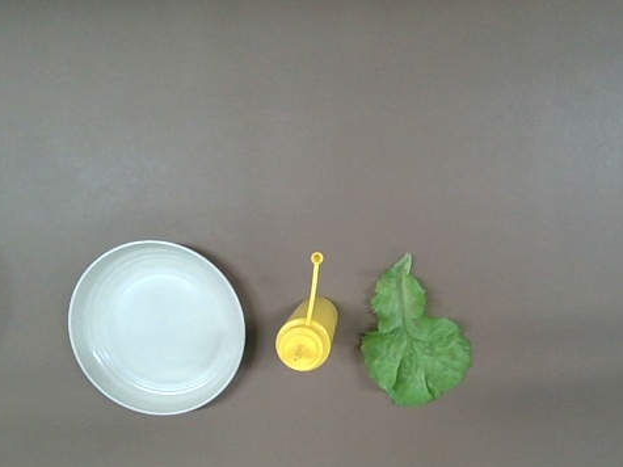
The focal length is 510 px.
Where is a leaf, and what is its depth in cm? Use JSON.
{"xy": [417, 356], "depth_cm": 57.4}
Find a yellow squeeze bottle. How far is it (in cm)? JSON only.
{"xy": [304, 337], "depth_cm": 43.0}
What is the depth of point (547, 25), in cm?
52.5
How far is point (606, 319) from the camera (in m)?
0.57
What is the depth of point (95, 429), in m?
0.61
